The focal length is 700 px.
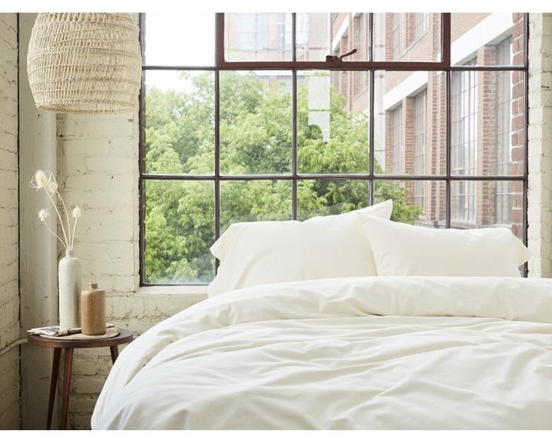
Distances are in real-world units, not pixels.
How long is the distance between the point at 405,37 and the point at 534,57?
0.69 metres

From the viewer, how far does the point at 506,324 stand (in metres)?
2.28

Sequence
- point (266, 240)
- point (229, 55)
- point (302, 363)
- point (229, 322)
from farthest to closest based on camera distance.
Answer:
point (229, 55) > point (266, 240) > point (229, 322) > point (302, 363)

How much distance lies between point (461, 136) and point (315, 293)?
1819 millimetres

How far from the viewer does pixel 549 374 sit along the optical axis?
1.69 metres

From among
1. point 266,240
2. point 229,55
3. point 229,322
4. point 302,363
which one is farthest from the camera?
point 229,55

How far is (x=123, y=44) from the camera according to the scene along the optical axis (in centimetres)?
260

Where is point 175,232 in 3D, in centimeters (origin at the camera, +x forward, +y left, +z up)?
(375, 54, -6)

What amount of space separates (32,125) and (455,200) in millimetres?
2230

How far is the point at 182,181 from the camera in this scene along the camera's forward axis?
375 centimetres

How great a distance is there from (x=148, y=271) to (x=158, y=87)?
0.99 meters

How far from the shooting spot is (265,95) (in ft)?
12.3

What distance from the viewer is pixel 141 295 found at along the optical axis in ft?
11.7

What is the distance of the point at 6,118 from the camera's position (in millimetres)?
3143

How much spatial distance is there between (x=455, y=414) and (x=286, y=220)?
229cm

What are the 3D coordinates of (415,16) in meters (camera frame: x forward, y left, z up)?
(3.79, -0.76, 1.11)

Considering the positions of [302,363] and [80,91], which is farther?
[80,91]

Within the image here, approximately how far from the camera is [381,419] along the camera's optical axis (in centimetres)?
145

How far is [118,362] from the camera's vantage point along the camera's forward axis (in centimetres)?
237

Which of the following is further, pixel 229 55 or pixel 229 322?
pixel 229 55

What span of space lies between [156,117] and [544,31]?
2.09m

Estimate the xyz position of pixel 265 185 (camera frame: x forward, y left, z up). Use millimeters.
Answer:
(3752, 59, 193)
